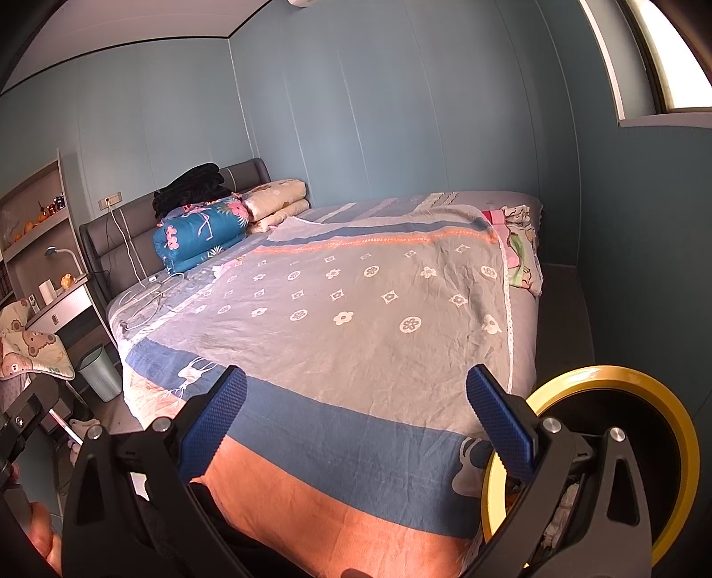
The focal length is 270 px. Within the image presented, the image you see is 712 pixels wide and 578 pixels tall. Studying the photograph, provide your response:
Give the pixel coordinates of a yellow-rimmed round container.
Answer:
[669,452]

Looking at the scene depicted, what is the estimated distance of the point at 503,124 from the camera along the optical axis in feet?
4.013

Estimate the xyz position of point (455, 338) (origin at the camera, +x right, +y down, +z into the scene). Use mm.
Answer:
(169, 86, 447)

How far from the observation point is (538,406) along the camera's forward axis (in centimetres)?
22.1

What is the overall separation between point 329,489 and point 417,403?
0.167 m

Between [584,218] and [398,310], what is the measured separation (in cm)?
140.3

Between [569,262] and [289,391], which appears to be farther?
[569,262]

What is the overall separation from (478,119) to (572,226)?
0.867 m

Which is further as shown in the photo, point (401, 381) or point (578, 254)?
point (578, 254)

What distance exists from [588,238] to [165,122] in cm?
318.8

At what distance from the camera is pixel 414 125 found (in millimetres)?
1534

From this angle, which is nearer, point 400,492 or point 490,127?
point 400,492

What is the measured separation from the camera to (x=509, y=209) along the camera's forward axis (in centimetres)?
85.4

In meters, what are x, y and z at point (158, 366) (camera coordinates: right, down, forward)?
(-0.537, 0.209, 0.568)

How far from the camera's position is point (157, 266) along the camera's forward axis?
167.5cm

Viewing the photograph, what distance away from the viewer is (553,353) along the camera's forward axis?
0.889 m

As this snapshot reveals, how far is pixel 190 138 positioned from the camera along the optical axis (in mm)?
1855

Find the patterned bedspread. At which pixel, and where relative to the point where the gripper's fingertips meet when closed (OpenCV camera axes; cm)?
(356,311), offset (-0.5, 1.4, 48.8)

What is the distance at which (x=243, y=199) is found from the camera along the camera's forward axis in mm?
1787
